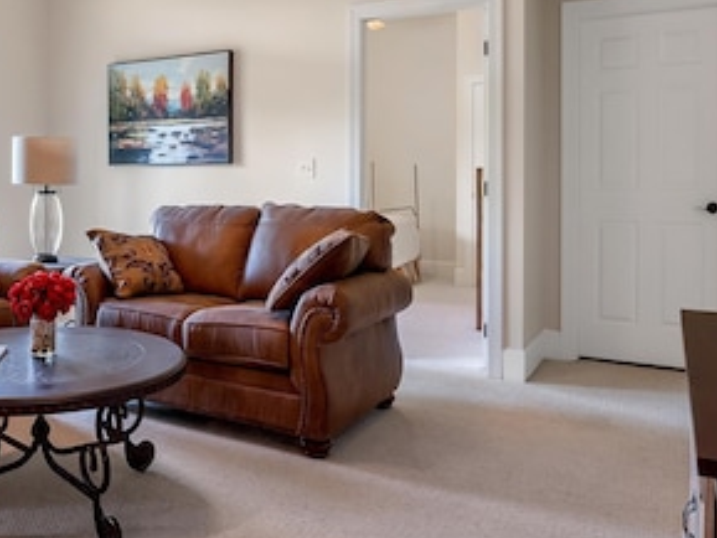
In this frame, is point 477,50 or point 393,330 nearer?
point 393,330

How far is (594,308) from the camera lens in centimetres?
494

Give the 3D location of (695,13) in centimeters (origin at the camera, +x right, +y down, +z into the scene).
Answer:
(186, -147, 453)

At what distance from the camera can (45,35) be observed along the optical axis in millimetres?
5445

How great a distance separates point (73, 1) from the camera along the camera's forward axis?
535 centimetres

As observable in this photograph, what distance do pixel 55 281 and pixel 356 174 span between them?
255 cm

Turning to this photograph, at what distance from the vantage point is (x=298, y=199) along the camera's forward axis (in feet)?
15.8

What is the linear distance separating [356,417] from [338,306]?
0.60 meters

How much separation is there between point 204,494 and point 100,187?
3.42 meters

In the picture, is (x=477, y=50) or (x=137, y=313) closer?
(x=137, y=313)

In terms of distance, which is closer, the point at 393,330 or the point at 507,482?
the point at 507,482

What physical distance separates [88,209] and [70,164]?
3.20ft

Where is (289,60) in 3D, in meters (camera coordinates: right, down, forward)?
(-0.46, -1.37, 4.73)

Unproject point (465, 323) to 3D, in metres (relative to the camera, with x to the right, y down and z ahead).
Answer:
(0.74, 0.38, 5.92)

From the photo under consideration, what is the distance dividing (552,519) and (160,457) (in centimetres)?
141

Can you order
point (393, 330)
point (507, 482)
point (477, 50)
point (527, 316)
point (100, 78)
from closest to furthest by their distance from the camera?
1. point (507, 482)
2. point (393, 330)
3. point (527, 316)
4. point (100, 78)
5. point (477, 50)

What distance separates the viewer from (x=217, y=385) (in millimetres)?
3213

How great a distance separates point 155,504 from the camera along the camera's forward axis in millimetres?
2501

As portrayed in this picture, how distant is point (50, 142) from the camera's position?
4.43m

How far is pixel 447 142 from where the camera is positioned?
8.01 metres

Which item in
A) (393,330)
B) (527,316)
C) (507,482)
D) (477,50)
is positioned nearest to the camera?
(507,482)

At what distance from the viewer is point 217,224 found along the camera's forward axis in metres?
3.99

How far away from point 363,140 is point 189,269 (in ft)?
4.66
